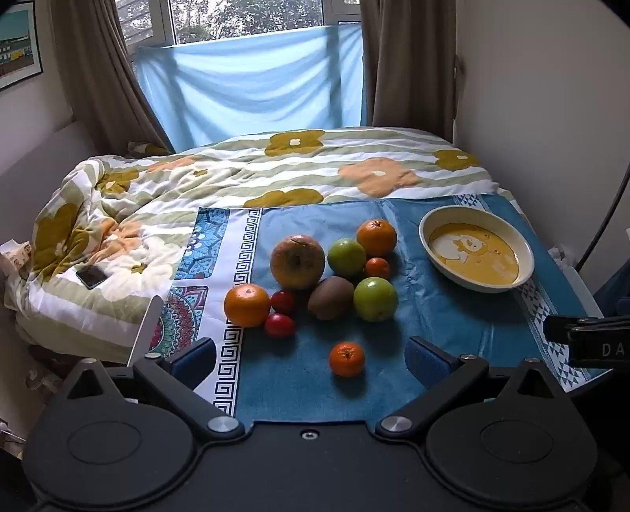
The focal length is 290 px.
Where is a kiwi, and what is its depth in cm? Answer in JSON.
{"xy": [331, 299], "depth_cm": 35.1}
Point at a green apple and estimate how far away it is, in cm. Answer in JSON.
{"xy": [375, 294], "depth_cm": 33.8}
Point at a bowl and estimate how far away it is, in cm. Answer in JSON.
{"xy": [443, 216], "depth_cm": 47.3}
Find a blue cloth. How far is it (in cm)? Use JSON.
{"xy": [211, 91], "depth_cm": 140.0}
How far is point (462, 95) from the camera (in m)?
1.220
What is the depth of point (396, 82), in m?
1.293
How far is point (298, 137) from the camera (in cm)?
128.1
